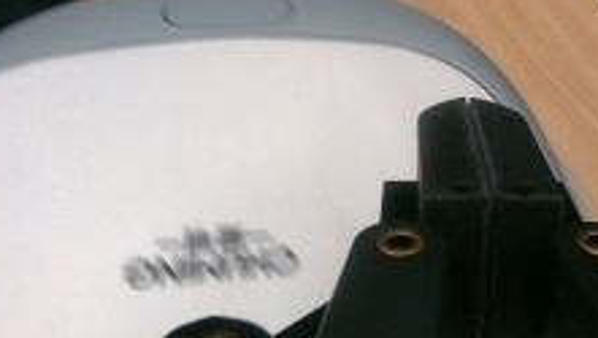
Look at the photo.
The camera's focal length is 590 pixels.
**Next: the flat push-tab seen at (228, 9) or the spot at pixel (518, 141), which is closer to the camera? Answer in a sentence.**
The spot at pixel (518, 141) sits closer.

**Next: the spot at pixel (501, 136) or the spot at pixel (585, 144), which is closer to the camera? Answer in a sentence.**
The spot at pixel (501, 136) sits closer.

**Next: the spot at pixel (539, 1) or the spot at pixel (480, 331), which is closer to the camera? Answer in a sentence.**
The spot at pixel (480, 331) sits closer.

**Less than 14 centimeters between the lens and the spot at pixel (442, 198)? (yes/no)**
yes

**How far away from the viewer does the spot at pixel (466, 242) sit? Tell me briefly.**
Approximately 7.7 centimeters.

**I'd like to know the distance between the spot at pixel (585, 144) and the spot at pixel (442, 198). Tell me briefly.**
Around 44.7 centimeters.

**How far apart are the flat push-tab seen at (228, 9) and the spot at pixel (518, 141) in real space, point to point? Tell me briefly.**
Best guess: 13.5 centimeters.

